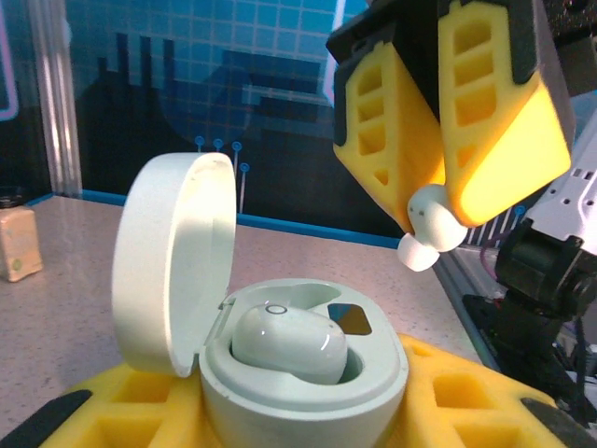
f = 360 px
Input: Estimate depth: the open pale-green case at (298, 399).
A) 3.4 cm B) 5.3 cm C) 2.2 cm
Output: B
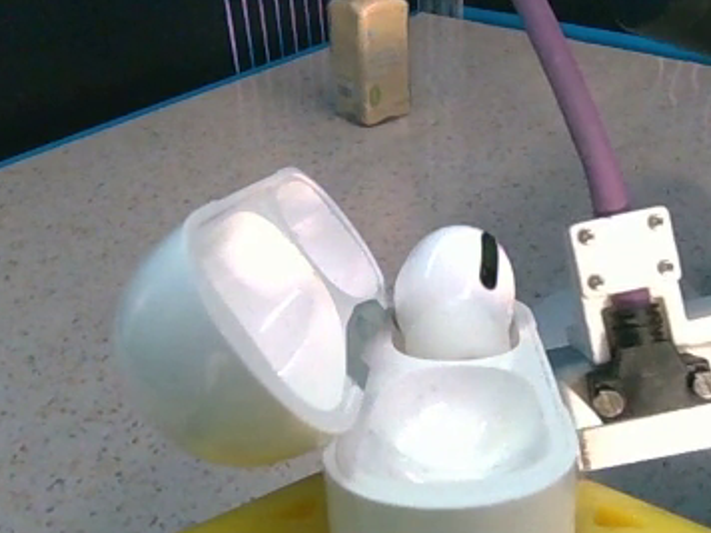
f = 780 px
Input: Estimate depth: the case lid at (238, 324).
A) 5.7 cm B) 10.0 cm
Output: A
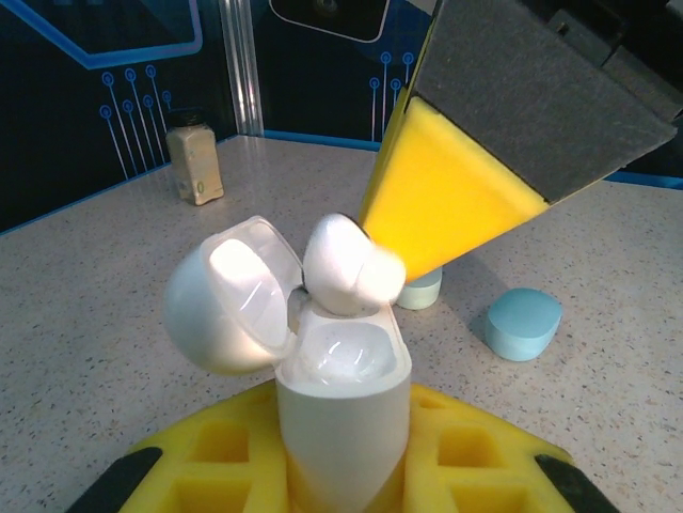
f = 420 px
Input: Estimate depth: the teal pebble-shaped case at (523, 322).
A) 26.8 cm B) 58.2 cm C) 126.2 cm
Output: A
